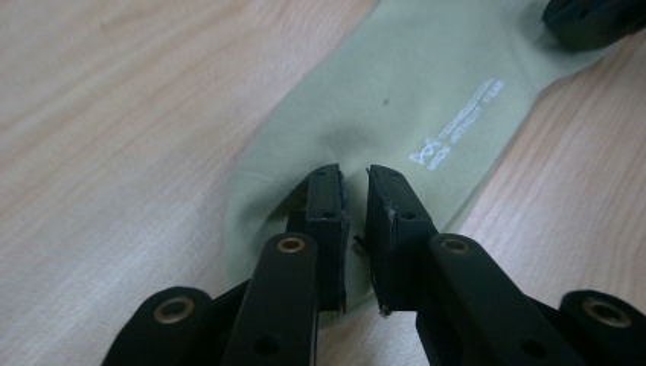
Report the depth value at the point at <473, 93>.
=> 12.0 centimetres
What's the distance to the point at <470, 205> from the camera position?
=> 11.0 centimetres
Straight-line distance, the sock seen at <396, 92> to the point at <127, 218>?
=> 10.3 centimetres
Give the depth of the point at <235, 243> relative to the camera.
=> 9.6 centimetres
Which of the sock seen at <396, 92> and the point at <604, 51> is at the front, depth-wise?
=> the sock seen at <396, 92>
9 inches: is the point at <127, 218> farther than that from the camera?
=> no
